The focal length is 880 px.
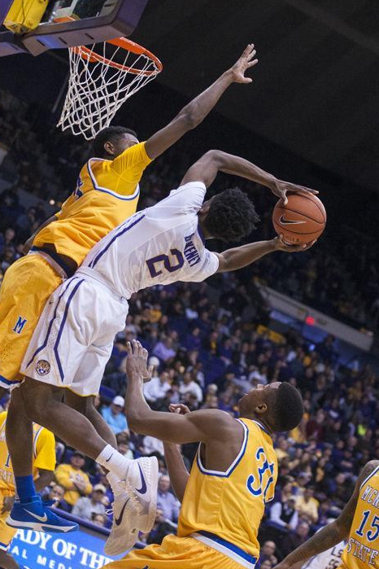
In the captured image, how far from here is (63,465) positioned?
409 inches

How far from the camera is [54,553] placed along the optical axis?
912 centimetres

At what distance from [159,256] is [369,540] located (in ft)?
6.56

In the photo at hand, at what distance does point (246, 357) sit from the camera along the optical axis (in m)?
16.9

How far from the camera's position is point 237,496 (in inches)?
165

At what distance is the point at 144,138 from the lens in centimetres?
1864

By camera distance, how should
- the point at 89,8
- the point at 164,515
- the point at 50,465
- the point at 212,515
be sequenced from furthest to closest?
the point at 164,515 → the point at 50,465 → the point at 89,8 → the point at 212,515

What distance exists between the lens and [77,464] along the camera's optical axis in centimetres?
1053

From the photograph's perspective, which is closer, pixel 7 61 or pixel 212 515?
pixel 212 515

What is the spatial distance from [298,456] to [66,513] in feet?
19.6

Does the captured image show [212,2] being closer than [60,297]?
No

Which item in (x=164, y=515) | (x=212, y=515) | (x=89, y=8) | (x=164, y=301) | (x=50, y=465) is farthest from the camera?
(x=164, y=301)

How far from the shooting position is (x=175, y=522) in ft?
36.5

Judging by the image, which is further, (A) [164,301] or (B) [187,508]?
(A) [164,301]

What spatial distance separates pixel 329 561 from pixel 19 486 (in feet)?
17.1

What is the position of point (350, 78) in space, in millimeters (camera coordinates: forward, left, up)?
(17830, -3246, 4141)

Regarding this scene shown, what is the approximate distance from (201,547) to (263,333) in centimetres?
1456

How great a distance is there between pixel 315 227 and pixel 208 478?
58.5 inches

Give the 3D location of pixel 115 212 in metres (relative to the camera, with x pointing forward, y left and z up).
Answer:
(4.84, 0.41, 0.39)

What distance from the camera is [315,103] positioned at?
18421mm

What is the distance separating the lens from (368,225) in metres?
21.2

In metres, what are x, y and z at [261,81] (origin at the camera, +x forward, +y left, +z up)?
(18.01, -1.47, 4.13)

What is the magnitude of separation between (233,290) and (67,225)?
1400 cm
